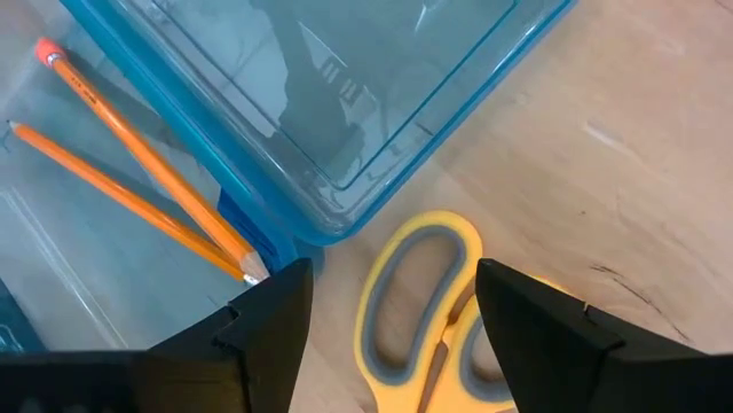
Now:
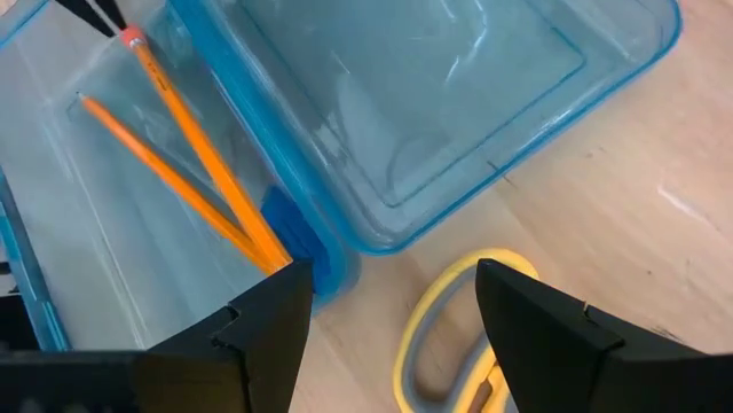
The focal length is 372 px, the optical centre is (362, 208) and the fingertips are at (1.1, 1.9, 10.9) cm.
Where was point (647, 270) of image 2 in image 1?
[581, 210]
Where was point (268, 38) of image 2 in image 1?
[189, 35]
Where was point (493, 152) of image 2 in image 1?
[429, 118]
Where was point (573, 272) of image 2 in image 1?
[512, 225]
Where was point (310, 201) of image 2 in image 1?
[256, 201]
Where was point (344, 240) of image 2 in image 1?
[295, 234]
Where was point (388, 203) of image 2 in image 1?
[338, 186]
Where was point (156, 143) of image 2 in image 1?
[100, 159]
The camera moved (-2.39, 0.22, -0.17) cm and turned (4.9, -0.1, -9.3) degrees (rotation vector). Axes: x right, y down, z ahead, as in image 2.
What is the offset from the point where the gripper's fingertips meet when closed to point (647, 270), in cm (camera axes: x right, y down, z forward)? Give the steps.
Same point in image 1: (581, 210)
Lens distortion: small
With the camera's turn undone = (581, 210) rotated by (-4.9, 0.1, 9.3) degrees = (578, 278)
Parallax in x = 578 - 647 = -69 px
Pixels from centre = 578 - 362 = 216 px
Depth = (focal length * move right - pixels from centre * move ahead) / parallax = (372 * (-2.39) - 216 * (-0.17)) / (-69) = (-889.08 - (-36.72)) / (-69) = -852.36 / (-69) = 12.4 cm
Right of the camera = (x - centre x) * depth / focal length = (647 - 362) * 12.4 / 372 = 9.5 cm
Down from the camera = (y - centre y) * depth / focal length = (270 - 208) * 12.4 / 372 = 2.1 cm
Offset = (right, down, depth) - fingertips = (9.5, 2.1, 12.4) - (1.1, 1.9, 10.9) = (8.4, 0.2, 1.5) cm
Would the fingertips close on that exact spot? no
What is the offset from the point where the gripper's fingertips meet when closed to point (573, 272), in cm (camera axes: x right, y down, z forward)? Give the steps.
Same point in image 1: (512, 225)
Lens distortion: small
With the camera's turn undone = (512, 225) rotated by (-4.9, 0.1, 9.3) degrees = (507, 281)
Parallax in x = 507 - 573 = -66 px
Pixels from centre = 507 - 362 = 145 px
Depth = (focal length * move right - pixels from centre * move ahead) / parallax = (372 * (-2.39) - 145 * (-0.17)) / (-66) = (-889.08 - (-24.65)) / (-66) = -864.43 / (-66) = 13.1 cm
Right of the camera = (x - centre x) * depth / focal length = (573 - 362) * 13.1 / 372 = 7.4 cm
Down from the camera = (y - centre y) * depth / focal length = (272 - 208) * 13.1 / 372 = 2.3 cm
Offset = (right, down, depth) - fingertips = (7.4, 2.3, 13.1) - (1.1, 1.9, 10.9) = (6.3, 0.4, 2.2) cm
Would the fingertips close on that exact spot? no
